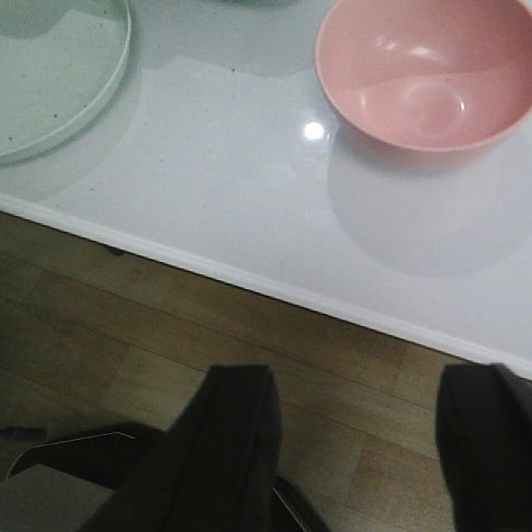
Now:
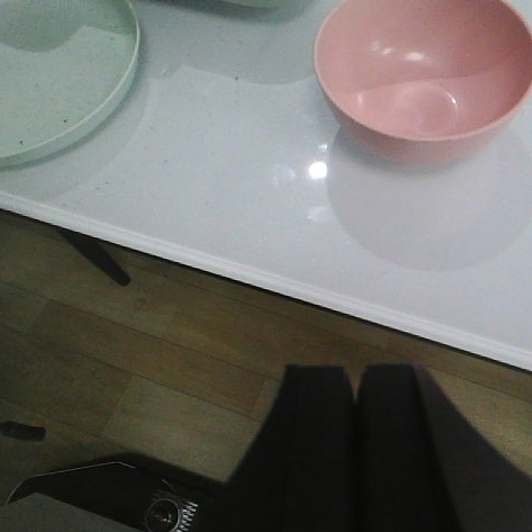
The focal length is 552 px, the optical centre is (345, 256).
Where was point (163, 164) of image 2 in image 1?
[159, 163]
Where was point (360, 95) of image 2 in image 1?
[363, 94]
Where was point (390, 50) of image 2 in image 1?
[395, 44]
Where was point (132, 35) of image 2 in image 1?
[122, 20]
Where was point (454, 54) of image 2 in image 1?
[462, 49]
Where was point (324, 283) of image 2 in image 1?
[325, 293]
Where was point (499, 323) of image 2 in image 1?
[502, 336]
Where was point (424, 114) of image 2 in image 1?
[429, 112]
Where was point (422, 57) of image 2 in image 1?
[428, 52]
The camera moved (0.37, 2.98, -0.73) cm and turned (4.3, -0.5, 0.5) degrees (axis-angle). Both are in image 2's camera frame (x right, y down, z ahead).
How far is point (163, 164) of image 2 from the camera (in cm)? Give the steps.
Match in image 1: (159, 163)
Lens distortion: small
Corrected for the turn = (159, 163) rotated by (-4.3, 0.5, -0.5) degrees = (165, 207)
Parallax in y = 207 - 164 = 43 px
Pixels from centre = 207 - 256 = -49 px
Depth = (focal length × move down - pixels from centre × move ahead) / parallax = (552 × 2.98 - (-49) × (-0.73)) / 43 = (1644.96 - 35.77) / 43 = 1609.19 / 43 = 37.4 cm
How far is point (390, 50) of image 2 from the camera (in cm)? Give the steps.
Match in image 1: (395, 44)
Lens distortion: small
Corrected for the turn = (395, 44) rotated by (-4.3, 0.5, -0.5) degrees = (397, 90)
Parallax in y = 90 - 50 = 40 px
Pixels from centre = 90 - 256 = -166 px
Depth = (focal length × move down - pixels from centre × move ahead) / parallax = (552 × 2.98 - (-166) × (-0.73)) / 40 = (1644.96 - 121.18) / 40 = 1523.78 / 40 = 38.1 cm
